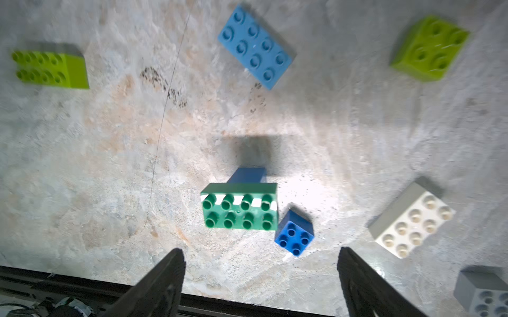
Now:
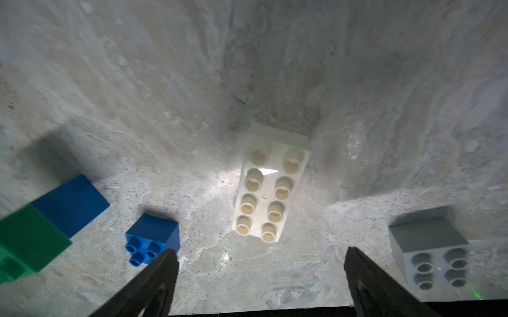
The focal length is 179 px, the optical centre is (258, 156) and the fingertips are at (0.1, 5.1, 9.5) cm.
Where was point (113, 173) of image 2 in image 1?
[290, 175]
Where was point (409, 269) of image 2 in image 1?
[475, 300]
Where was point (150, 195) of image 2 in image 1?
[307, 199]
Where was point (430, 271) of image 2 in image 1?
[489, 304]
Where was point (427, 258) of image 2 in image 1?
[490, 295]
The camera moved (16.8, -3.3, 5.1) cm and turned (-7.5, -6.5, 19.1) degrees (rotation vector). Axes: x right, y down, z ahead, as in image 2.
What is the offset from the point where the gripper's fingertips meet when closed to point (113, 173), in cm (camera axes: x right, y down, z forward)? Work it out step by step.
Match in image 1: (290, 175)
Lens distortion: small
With the camera's turn undone = (290, 175) rotated by (7.5, 6.5, -19.1) degrees = (312, 137)
Shift in x = 312 − 113 = 199 px
Pixels from centre = 312 − 258 = 54 px
Depth = (focal length × move right − pixels from centre × move ahead) ÷ shift = (179 × 16.8 − 54 × 5.1) ÷ 199 = (3007.2 − 275.4) ÷ 199 = 2731.8 ÷ 199 = 13.7 cm
Right of the camera = (x − centre x) × depth ÷ focal length = (113 − 258) × 13.7 ÷ 179 = -11.1 cm
Down from the camera = (y − centre y) × depth ÷ focal length = (173 − 156) × 13.7 ÷ 179 = 1.3 cm
Offset = (right, down, depth) − fingertips = (-11.1, 1.3, 13.7) − (0.1, 5.1, 9.5) = (-11.2, -3.8, 4.2) cm
If I closed now, would that point be between the fingertips? no
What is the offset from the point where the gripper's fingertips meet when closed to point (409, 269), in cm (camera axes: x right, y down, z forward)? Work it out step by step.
Match in image 1: (475, 300)
Lens distortion: small
With the camera's turn undone = (475, 300) rotated by (7.5, 6.5, -19.1) degrees = (551, 199)
Shift in x = 551 − 409 = 142 px
Pixels from centre = 551 − 258 = 293 px
Depth = (focal length × move right − pixels from centre × move ahead) ÷ shift = (179 × 16.8 − 293 × 5.1) ÷ 142 = (3007.2 − 1494.3) ÷ 142 = 1512.9 ÷ 142 = 10.7 cm
Right of the camera ≈ 9.1 cm
Down from the camera ≈ 6.4 cm
Offset = (right, down, depth) − fingertips = (9.1, 6.4, 10.7) − (0.1, 5.1, 9.5) = (9.0, 1.3, 1.2) cm
If I closed now, would that point be between the fingertips? no
